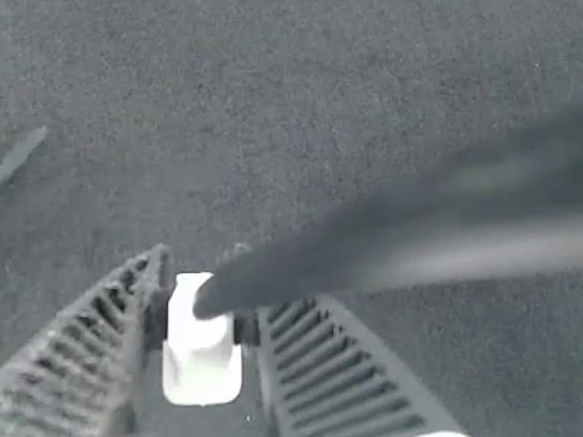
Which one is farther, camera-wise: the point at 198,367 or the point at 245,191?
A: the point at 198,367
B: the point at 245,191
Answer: B
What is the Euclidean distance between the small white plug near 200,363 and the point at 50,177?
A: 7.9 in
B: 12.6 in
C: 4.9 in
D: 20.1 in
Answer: C
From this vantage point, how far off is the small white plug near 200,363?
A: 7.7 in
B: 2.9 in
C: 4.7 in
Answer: C
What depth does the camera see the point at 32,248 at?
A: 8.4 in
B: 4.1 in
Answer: A
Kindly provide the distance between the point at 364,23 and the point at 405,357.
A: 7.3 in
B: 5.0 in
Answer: B
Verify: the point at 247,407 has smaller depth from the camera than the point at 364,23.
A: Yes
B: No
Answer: A
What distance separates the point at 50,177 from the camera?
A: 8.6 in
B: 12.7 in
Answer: A
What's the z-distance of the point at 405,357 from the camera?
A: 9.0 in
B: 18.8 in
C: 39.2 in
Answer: A
